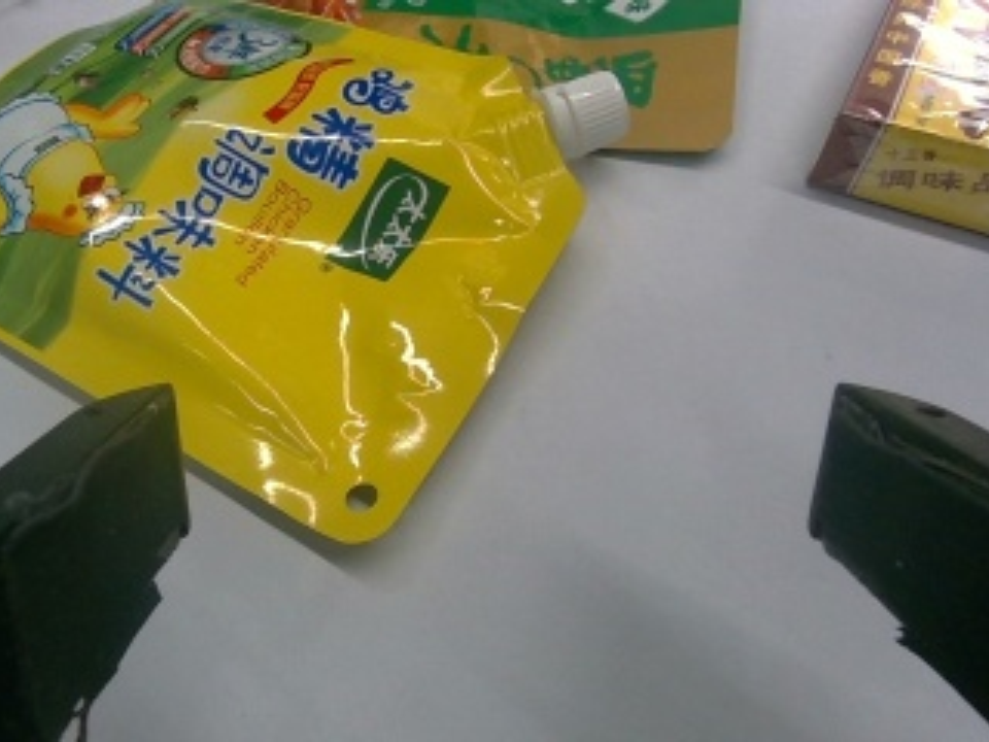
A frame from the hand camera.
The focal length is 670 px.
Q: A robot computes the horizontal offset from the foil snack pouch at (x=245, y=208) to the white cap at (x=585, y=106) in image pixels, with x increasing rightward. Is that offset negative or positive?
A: positive
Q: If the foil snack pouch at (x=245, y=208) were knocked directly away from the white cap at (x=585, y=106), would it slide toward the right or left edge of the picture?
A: left
